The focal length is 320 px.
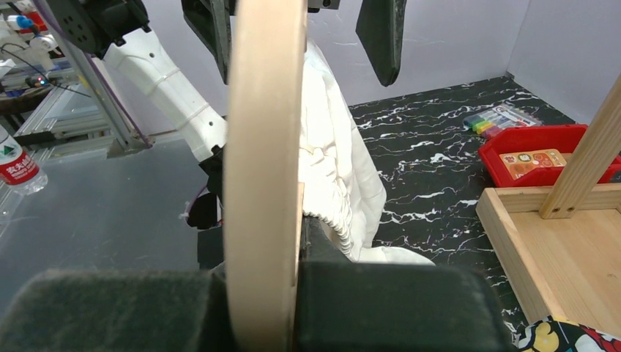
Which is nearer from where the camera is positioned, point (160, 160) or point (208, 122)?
point (208, 122)

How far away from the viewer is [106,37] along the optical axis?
0.402 m

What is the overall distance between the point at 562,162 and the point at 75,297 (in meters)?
0.710

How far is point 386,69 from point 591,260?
48.7 centimetres

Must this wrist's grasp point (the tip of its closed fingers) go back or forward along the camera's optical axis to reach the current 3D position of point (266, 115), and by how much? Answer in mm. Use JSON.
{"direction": "back", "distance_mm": 108}

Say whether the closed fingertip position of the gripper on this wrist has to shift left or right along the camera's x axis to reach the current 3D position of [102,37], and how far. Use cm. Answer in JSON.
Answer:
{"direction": "left", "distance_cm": 25.8}

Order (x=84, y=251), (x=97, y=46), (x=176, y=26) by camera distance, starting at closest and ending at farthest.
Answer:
(x=97, y=46)
(x=84, y=251)
(x=176, y=26)

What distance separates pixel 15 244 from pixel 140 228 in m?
0.235

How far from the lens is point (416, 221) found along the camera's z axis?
54.1 cm

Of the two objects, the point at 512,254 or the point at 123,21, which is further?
the point at 512,254

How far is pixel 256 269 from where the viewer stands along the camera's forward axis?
0.135ft

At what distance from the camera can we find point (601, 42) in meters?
0.648

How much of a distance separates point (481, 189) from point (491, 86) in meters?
0.408

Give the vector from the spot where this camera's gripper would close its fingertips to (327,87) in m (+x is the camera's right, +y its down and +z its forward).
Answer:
(0.017, -0.068, 0.026)

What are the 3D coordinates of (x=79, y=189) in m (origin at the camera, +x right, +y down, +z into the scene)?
(-0.499, 0.022, 0.677)

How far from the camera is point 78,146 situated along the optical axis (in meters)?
0.797

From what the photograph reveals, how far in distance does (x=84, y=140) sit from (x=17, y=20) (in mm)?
544

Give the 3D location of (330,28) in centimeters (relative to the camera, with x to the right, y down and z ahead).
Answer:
(4.5, -34.5, 72.6)

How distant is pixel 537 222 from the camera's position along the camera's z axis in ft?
1.677

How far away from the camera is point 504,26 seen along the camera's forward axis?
0.810 metres

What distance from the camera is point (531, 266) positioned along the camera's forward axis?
0.408 meters

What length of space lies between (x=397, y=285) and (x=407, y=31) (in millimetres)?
851

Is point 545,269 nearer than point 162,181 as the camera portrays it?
Yes

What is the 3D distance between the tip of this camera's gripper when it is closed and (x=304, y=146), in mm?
34

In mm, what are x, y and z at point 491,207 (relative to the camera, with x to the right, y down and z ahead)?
(281, 44, 493)

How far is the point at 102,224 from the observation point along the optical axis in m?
0.599

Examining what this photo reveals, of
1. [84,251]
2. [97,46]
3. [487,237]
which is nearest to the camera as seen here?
[97,46]
